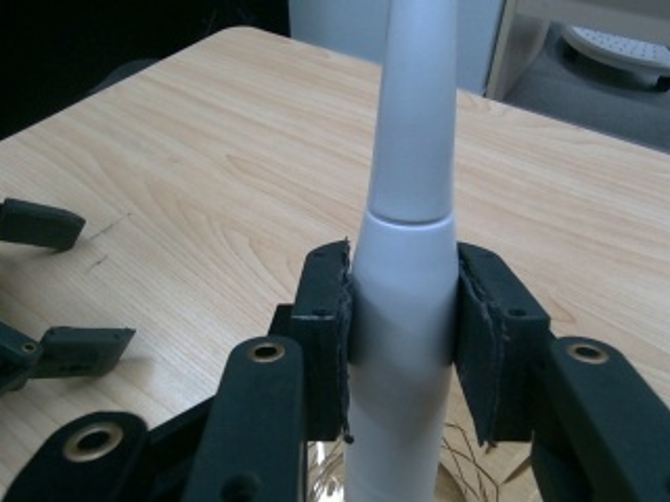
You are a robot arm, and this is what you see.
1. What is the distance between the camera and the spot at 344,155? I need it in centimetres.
Approx. 33.7 centimetres.
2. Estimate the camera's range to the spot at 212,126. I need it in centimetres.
Approx. 36.9 centimetres.
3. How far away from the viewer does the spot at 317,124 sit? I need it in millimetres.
Approx. 366 millimetres.
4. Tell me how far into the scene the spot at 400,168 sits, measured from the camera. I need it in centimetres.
Approx. 8.0 centimetres.
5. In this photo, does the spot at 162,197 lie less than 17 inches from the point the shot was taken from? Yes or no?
Yes.
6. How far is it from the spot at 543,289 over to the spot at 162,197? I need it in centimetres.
Approx. 24.9 centimetres.
